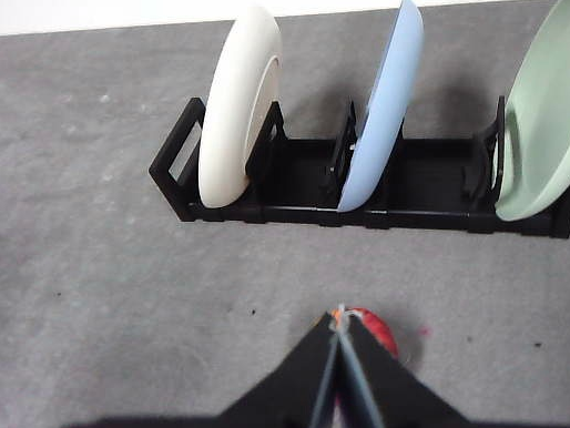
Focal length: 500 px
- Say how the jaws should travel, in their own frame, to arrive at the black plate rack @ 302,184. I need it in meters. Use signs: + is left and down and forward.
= [+0.046, +0.085, +0.419]
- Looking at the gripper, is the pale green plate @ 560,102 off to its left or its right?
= right
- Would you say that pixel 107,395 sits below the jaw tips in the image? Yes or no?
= yes
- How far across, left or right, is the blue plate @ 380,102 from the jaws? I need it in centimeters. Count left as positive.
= -2.7
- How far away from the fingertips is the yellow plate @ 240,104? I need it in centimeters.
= 31.6
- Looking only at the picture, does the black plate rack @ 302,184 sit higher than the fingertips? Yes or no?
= yes
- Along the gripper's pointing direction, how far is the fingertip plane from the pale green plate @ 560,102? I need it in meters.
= 0.327
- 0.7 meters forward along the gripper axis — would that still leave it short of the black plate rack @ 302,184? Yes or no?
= no
